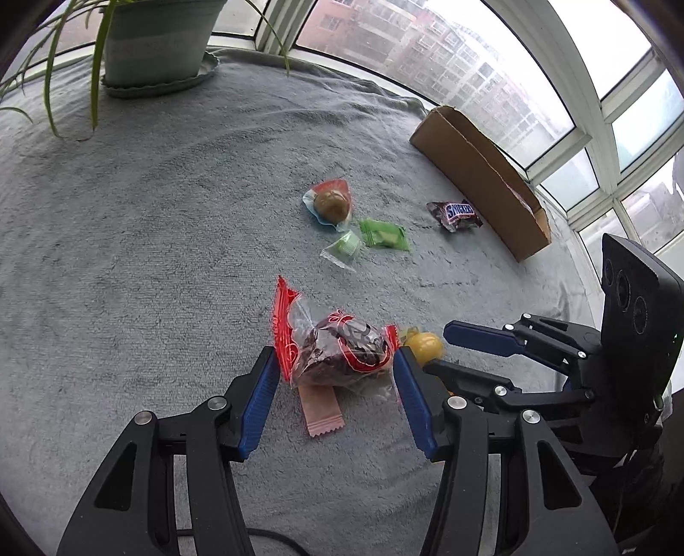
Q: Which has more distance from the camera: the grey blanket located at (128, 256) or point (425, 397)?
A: the grey blanket located at (128, 256)
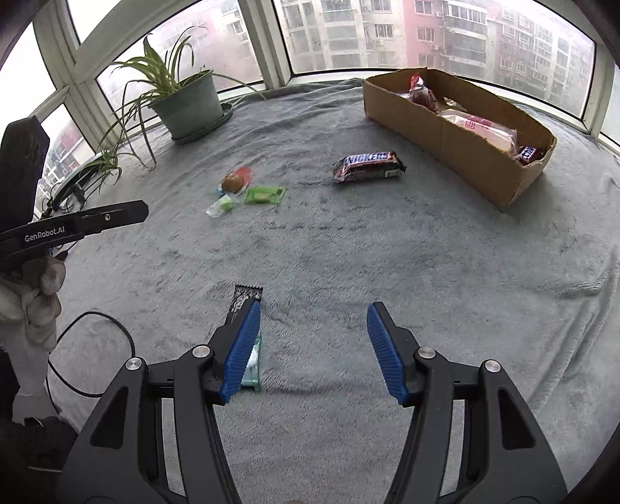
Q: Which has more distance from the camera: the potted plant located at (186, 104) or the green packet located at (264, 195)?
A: the potted plant
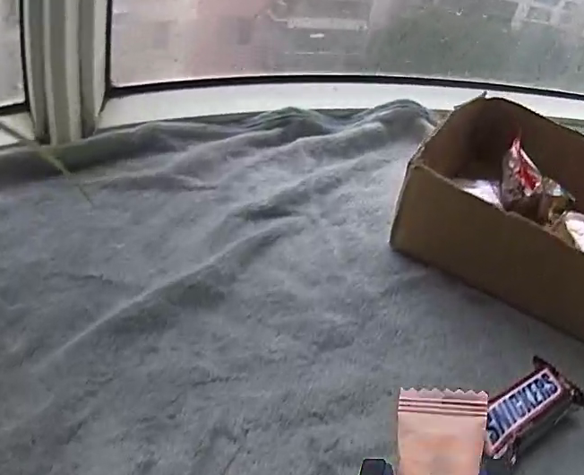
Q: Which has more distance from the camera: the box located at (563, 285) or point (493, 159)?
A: point (493, 159)
